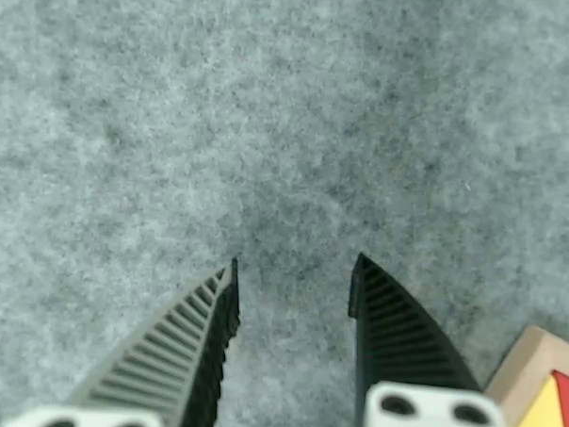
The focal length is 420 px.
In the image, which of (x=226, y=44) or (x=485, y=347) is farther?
(x=485, y=347)

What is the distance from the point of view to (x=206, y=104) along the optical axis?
12.5cm

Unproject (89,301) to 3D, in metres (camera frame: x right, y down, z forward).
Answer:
(-0.058, 0.026, 0.128)

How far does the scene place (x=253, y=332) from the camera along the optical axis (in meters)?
0.136

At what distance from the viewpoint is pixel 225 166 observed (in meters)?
0.128

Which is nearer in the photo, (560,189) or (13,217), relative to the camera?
(13,217)

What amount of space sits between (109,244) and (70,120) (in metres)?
0.037

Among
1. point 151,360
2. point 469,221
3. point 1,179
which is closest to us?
point 151,360

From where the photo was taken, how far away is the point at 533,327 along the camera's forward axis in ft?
0.471

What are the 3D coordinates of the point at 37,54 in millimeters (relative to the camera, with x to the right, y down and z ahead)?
(-67, -43, 116)

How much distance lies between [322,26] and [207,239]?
0.072 m

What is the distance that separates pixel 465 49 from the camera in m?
0.132

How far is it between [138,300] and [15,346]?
1.51 inches

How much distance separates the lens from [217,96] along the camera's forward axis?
0.409 ft

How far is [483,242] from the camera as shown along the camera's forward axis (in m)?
0.142

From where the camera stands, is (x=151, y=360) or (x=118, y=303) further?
(x=118, y=303)

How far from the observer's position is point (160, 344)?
3.60 inches

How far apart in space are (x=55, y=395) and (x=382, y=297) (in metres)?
0.105

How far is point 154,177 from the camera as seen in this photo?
125 millimetres

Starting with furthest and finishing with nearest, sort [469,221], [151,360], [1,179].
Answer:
[469,221] > [1,179] > [151,360]

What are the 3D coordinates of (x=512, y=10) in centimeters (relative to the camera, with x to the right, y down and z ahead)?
(7.0, -6.2, 13.2)

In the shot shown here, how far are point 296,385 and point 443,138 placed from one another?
93mm
